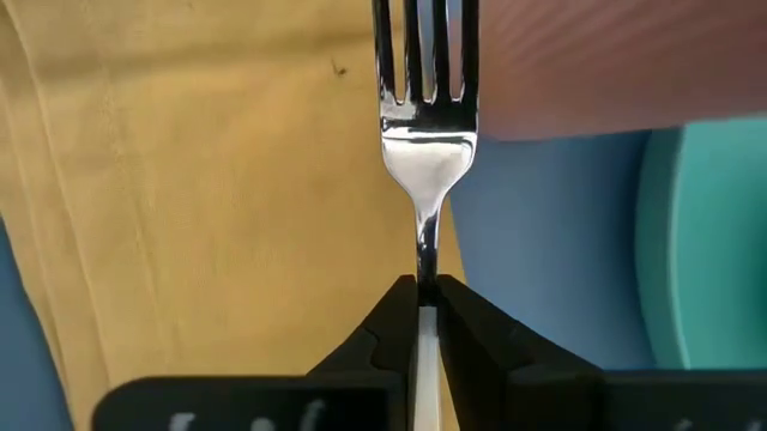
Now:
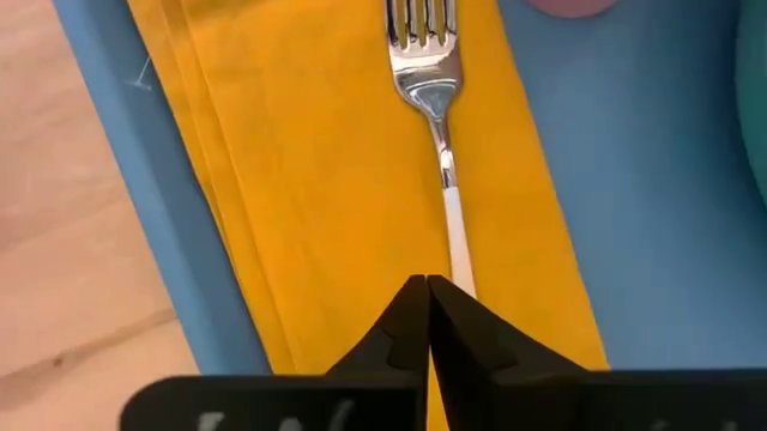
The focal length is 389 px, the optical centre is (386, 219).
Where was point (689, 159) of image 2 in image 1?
[588, 282]
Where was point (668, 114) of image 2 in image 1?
[574, 237]
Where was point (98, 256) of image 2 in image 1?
out of view
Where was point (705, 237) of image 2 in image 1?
[594, 355]
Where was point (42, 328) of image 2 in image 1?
out of view
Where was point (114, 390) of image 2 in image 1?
out of view
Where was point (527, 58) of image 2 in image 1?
hidden
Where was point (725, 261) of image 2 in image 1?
hidden
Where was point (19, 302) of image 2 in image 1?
out of view
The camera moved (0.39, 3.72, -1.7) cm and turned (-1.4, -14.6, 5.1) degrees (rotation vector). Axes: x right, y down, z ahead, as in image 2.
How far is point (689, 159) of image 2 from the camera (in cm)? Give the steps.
Same point in image 1: (588, 282)
Lens distortion: small
Without the rotation = (588, 282) rotated by (1.4, 14.6, -5.1) degrees = (741, 257)
Disparity in y = 257 - 159 = 98 px
Pixels from centre = 257 - 219 = 38 px
Depth = (focal length * move down - pixels from centre * move ahead) / disparity = (389 * 3.72 - 38 * (-1.7)) / 98 = (1447.08 - (-64.6)) / 98 = 1511.68 / 98 = 15.4 cm
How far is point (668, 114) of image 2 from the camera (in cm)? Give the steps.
Same point in image 1: (574, 237)
Lens distortion: small
Without the rotation = (574, 237) rotated by (1.4, 14.6, -5.1) degrees = (717, 205)
Disparity in y = 205 - 114 = 91 px
Pixels from centre = 205 - 219 = -14 px
Depth = (focal length * move down - pixels from centre * move ahead) / disparity = (389 * 3.72 - (-14) * (-1.7)) / 91 = (1447.08 - 23.8) / 91 = 1423.28 / 91 = 15.6 cm
